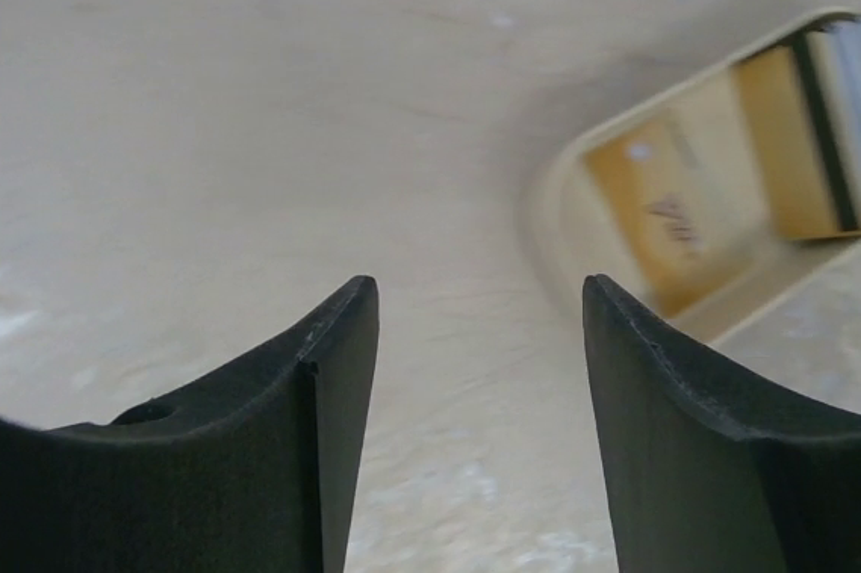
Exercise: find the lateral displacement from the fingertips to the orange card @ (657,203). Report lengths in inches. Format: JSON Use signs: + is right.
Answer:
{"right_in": 3.2}
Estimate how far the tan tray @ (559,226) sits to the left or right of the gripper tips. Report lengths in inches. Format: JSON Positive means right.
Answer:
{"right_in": 1.4}
